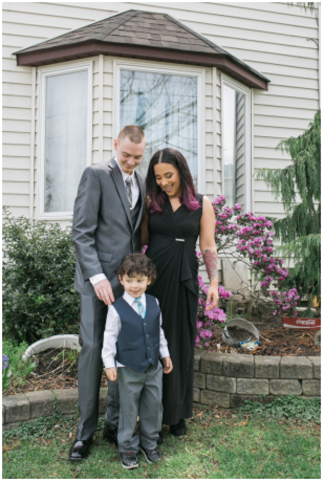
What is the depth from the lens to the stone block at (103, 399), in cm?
299.0
